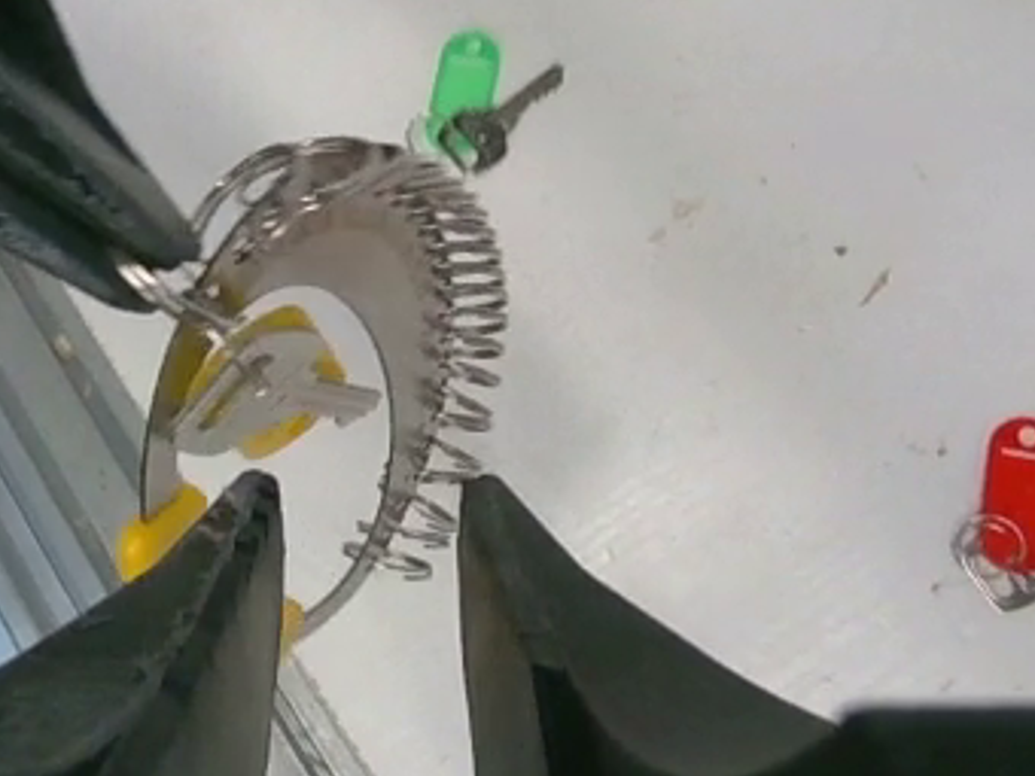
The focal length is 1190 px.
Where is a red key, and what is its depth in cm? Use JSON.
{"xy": [1024, 454], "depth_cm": 36.5}
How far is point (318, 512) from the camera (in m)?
0.421
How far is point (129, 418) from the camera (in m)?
0.451
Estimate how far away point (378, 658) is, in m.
0.406
